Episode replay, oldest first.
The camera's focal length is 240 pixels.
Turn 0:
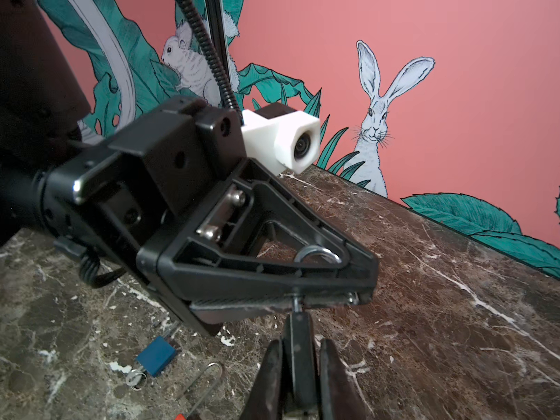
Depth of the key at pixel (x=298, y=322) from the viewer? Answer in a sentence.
Its depth is about 8cm.
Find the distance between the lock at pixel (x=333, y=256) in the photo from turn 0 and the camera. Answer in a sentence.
It's roughly 10cm from the lens.
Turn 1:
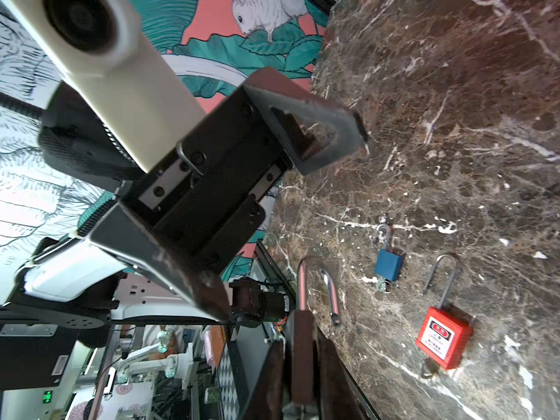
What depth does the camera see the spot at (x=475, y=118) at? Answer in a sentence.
It's 27cm away.
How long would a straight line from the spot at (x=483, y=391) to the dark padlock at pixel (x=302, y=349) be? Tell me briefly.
Just about 26cm.
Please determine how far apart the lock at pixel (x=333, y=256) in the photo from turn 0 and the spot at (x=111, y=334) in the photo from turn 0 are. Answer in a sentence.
I get 39cm.
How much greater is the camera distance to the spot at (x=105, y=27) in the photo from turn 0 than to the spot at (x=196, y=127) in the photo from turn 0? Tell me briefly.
About 48cm.
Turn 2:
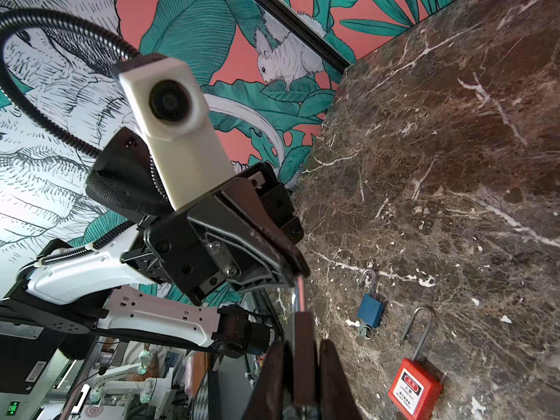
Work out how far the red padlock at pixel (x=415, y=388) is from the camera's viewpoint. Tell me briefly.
Roughly 23cm from the viewpoint.
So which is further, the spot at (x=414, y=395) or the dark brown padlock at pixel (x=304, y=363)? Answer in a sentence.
It would be the spot at (x=414, y=395).
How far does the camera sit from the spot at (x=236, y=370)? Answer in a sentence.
The spot at (x=236, y=370) sits about 67cm away.
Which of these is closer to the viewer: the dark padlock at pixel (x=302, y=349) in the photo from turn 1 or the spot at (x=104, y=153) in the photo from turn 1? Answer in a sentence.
The nearer one is the dark padlock at pixel (x=302, y=349) in the photo from turn 1.
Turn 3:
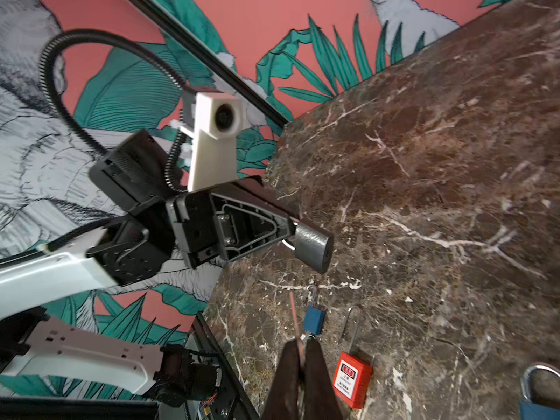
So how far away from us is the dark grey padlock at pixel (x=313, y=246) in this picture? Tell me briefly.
17cm or so.
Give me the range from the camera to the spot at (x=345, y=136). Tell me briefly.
55cm.
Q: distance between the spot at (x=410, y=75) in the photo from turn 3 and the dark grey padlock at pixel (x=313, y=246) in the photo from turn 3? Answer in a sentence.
I get 46cm.
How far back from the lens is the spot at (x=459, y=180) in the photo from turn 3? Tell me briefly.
29cm or so.
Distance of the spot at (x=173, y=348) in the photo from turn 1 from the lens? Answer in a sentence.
The camera is 128cm from the spot at (x=173, y=348) in the photo from turn 1.
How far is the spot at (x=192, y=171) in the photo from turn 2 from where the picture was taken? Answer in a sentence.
I'd say 16cm.
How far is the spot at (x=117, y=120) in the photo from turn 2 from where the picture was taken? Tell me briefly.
Estimated at 67cm.
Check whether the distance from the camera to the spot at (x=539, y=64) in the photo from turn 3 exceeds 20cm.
yes
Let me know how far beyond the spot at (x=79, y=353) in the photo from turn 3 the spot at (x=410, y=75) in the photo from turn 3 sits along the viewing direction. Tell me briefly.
7cm behind.
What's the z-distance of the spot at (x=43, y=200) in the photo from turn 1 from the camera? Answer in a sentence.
The camera is 63cm from the spot at (x=43, y=200) in the photo from turn 1.
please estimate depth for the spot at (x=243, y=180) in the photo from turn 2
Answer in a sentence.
The spot at (x=243, y=180) in the photo from turn 2 sits about 16cm away.
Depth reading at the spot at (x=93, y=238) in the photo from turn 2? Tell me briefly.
About 70cm.
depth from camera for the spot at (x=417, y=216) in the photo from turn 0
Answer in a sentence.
It's roughly 52cm from the lens.
